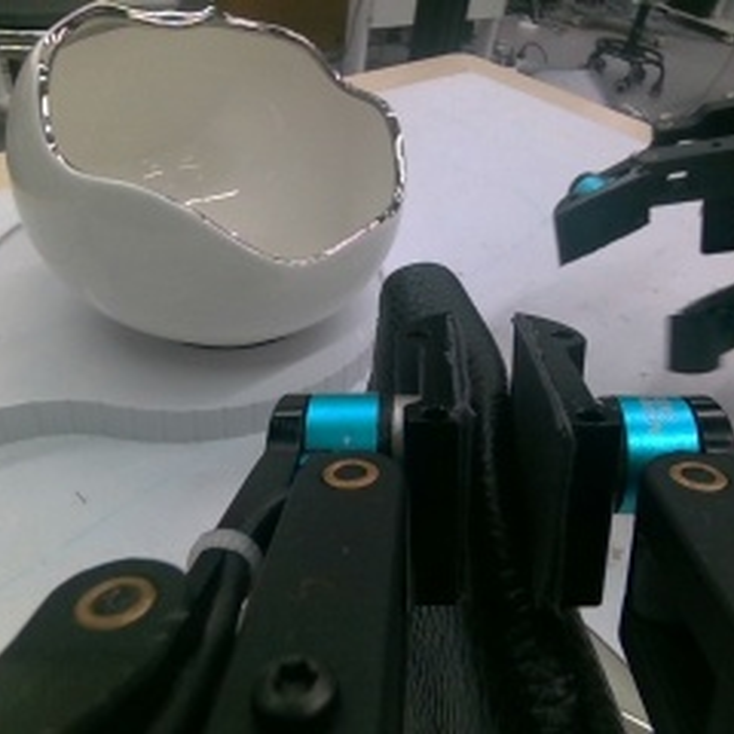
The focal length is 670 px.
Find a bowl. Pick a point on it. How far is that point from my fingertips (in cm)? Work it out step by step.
Where the fingertips would meet: pixel (482, 410), depth ≈ 11.4 cm
Bowl: pixel (206, 160), depth ≈ 27.6 cm
Ahead = object depth - fingertip depth = 27.6 - 11.4 = 16.2 cm
Right of the fingertips ≈ -10.1 cm
Down from the fingertips ≈ -9.4 cm
Distance = √(ahead² + right² + down²) = √(16.2² + (-10.1)² + (-9.4)²) = 21.3 cm
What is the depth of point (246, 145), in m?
0.278
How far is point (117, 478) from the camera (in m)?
0.217
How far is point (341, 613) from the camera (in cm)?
5.4
